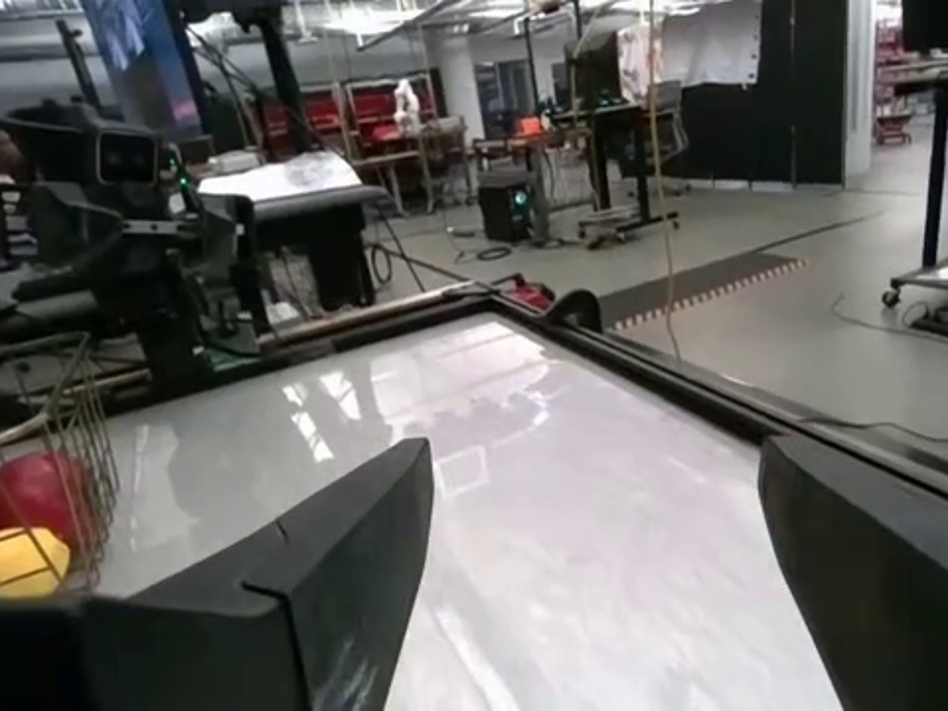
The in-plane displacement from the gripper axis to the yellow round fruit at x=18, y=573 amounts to 30cm to the left and 18cm down.
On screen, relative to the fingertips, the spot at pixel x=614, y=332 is higher.
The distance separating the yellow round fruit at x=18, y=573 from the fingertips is 40cm.
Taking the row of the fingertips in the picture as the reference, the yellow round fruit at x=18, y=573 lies below it.
